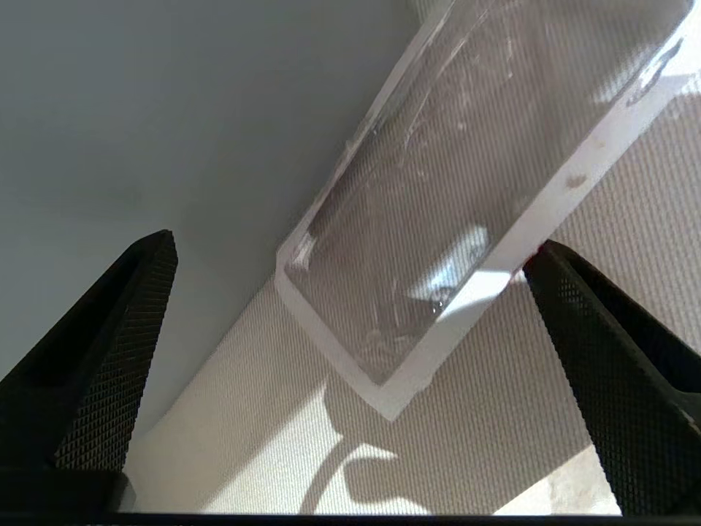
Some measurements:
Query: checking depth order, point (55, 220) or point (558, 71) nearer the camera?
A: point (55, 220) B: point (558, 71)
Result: A: point (55, 220)
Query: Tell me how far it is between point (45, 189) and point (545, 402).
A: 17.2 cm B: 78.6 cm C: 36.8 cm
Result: A: 17.2 cm
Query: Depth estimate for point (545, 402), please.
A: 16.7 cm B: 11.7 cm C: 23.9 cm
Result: A: 16.7 cm
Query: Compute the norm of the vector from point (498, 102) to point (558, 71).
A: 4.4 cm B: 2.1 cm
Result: B: 2.1 cm
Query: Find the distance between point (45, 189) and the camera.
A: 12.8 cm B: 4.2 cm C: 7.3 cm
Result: A: 12.8 cm
